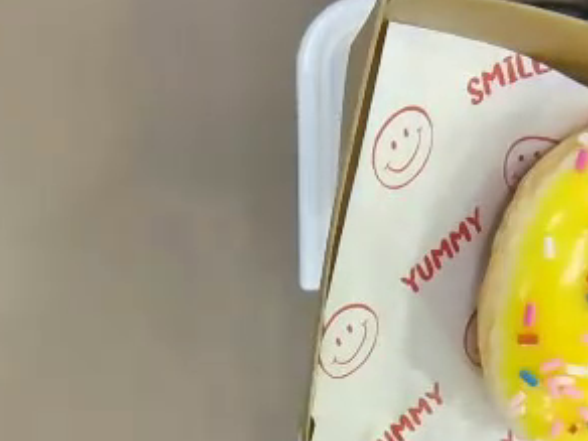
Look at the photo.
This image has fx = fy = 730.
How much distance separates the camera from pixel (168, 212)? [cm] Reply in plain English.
I'd say 46.8 cm.
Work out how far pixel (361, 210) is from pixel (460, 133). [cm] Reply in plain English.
Straight line: 2.4 cm.
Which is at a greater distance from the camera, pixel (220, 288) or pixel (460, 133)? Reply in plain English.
pixel (220, 288)
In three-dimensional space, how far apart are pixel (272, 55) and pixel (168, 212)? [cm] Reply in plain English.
12.1 cm
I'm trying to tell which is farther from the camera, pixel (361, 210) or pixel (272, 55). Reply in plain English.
My answer is pixel (272, 55).
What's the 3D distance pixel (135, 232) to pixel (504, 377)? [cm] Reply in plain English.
They're about 35.6 cm apart.
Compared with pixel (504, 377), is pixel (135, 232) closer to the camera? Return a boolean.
False
